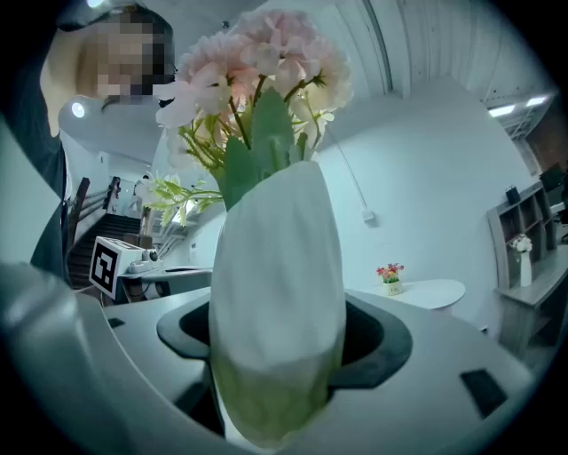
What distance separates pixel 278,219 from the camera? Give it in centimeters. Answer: Roughly 7.2cm
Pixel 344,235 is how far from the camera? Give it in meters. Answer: Roughly 1.136m
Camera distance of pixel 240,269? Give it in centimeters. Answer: Roughly 6.6cm
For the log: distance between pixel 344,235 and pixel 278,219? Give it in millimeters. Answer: Roughly 1210mm
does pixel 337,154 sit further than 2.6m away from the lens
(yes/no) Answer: No
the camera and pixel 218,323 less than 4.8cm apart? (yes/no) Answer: No
